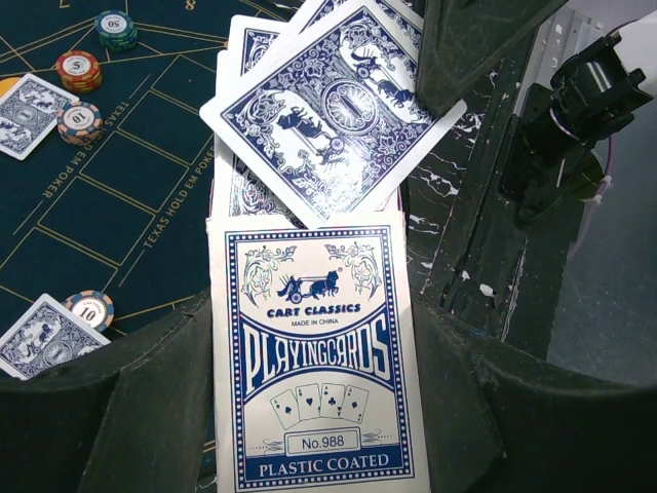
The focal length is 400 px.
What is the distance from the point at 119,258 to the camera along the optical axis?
38.0 cm

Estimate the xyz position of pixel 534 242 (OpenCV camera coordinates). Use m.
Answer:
(0.259, -0.008, 0.485)

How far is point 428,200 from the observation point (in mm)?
476

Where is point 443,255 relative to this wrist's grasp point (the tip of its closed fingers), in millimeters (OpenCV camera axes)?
(143, -12, 310)

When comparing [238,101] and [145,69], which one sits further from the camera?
[145,69]

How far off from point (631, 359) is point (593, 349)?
0.051 meters

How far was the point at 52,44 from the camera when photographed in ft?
1.447

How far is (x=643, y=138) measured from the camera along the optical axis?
58.8cm

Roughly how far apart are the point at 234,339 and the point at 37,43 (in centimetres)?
49.5

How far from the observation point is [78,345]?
33.1 centimetres

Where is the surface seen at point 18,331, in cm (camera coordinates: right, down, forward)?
(-24.9, 6.7, 32.8)

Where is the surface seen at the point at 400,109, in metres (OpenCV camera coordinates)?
(0.029, -0.051, 0.146)

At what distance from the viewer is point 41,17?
17.73 inches

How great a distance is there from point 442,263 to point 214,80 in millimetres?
338

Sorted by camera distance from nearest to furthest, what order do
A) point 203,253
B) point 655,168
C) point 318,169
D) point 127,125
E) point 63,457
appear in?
1. point 63,457
2. point 318,169
3. point 203,253
4. point 127,125
5. point 655,168

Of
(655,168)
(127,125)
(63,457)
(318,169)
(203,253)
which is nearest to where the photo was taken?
(63,457)

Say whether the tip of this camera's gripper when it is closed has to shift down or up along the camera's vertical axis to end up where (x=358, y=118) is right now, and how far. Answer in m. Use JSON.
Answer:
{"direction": "up", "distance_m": 0.065}

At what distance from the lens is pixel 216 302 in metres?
0.125

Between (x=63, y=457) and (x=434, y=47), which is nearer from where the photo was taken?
(x=63, y=457)

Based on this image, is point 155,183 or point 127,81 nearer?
point 155,183

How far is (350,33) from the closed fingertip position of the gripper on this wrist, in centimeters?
10.0

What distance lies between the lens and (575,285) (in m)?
0.478

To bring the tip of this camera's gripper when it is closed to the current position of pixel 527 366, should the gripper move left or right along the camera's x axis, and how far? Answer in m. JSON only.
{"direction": "right", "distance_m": 0.042}

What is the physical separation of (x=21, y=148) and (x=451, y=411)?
0.487m

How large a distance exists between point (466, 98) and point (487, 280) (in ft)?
0.841

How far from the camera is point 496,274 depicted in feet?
1.519

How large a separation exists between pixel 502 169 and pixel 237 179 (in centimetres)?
47.1
